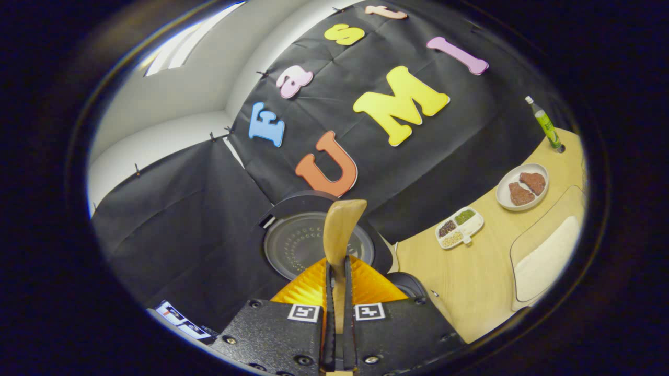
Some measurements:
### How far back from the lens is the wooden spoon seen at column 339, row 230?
approximately 123 mm

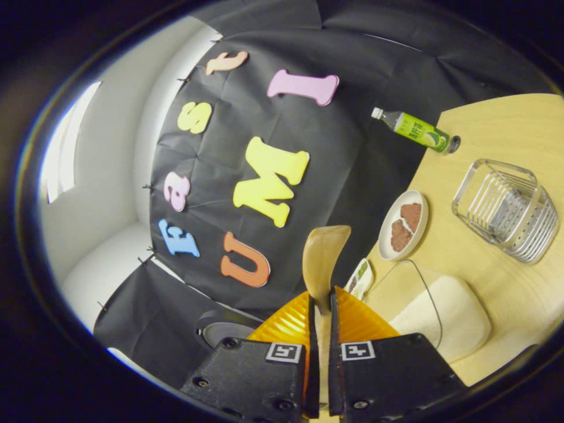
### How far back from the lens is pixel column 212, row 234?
approximately 1017 mm

